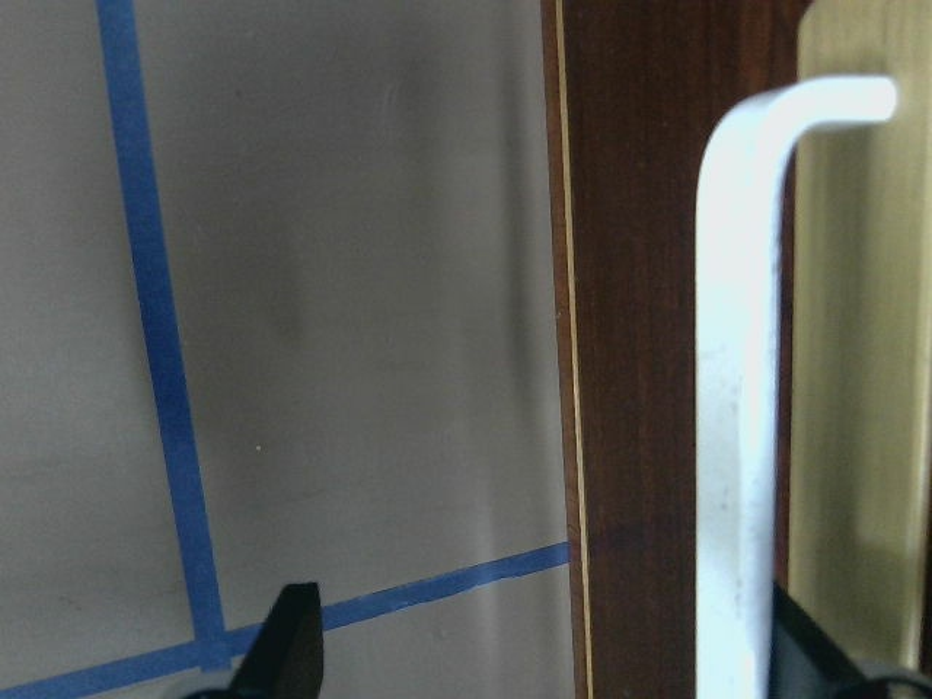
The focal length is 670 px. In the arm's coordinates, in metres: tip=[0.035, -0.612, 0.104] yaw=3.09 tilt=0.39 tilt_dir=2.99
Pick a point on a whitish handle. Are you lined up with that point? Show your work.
Whitish handle: at (749, 149)
Where the gripper would land: (394, 463)
Error right in the picture: about 0.025 m
Error up in the picture: about 0.097 m
Picture right, in the arm's axes = (cos(yaw), sin(yaw)) = (cos(3.09), sin(3.09)) = (-0.999, 0.052)
Picture up, in the arm's axes = (-sin(yaw), cos(yaw)) = (-0.052, -0.999)
Move = error right * picture right + error up * picture up = 0.025 * (-0.999, 0.052) + 0.097 * (-0.052, -0.999) = (-0.030, -0.096) m
Target = tip + move = (0.035, -0.612) + (-0.030, -0.096) = (0.005, -0.708) m
Distance to move = sqrt((-0.030)^2 + (-0.096)^2) = 0.101 m
Lined up (within 0.02 m)? 0.101 >= 0.02, so no
